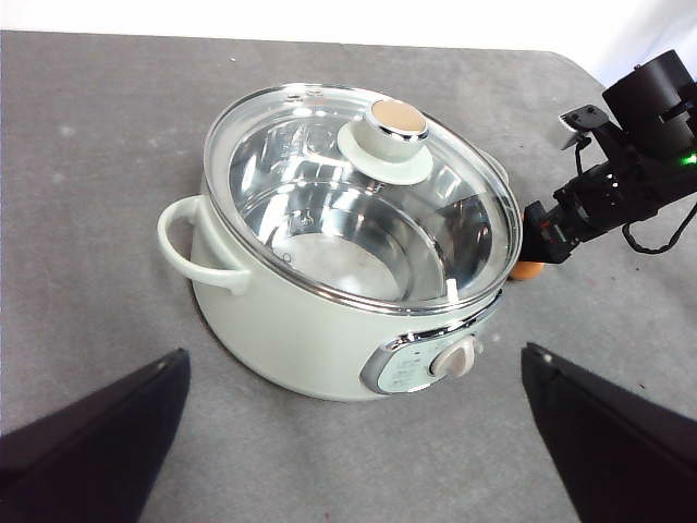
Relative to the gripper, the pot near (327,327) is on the left.
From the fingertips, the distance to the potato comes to 44.1 centimetres.
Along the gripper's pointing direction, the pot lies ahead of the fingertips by 15.4 centimetres.
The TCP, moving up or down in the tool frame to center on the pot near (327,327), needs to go 7.1 centimetres down.
